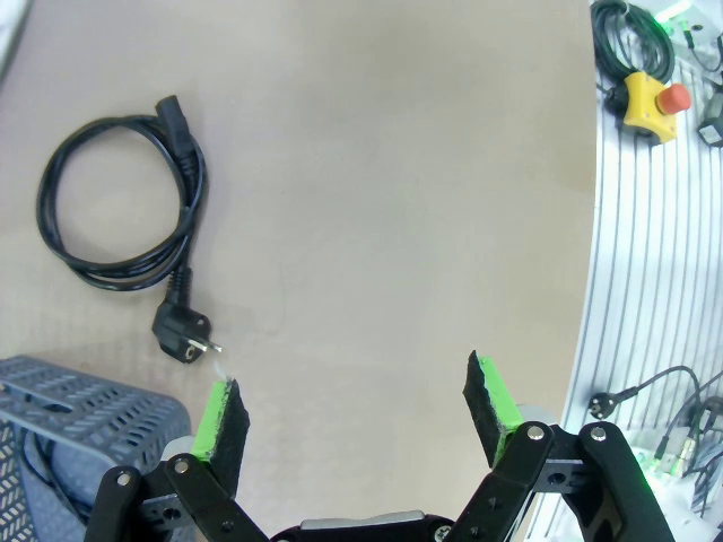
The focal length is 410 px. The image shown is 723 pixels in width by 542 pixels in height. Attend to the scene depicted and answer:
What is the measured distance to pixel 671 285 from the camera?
1.540 ft

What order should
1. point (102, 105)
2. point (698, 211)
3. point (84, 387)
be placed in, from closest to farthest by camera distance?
point (84, 387) < point (102, 105) < point (698, 211)

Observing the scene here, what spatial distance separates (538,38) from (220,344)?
0.373 metres

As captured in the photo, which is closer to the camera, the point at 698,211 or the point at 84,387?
the point at 84,387

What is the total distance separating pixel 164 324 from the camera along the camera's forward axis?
263 mm

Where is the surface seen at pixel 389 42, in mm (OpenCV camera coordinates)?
(21, -189, 292)

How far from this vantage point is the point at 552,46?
0.301 metres

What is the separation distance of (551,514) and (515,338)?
0.361 m

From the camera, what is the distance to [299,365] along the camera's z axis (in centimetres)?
29.7

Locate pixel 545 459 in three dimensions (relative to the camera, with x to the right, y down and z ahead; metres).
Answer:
(0.042, 0.042, 0.081)

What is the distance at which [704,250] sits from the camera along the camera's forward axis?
0.472 meters

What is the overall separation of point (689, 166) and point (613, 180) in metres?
0.172

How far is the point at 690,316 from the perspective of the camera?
18.63 inches

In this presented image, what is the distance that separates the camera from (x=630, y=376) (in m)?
0.469

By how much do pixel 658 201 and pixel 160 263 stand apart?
0.601 metres

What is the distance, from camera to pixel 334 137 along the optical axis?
0.959ft

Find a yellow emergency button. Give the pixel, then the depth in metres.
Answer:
(654, 101), 0.400 metres

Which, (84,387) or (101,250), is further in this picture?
(101,250)
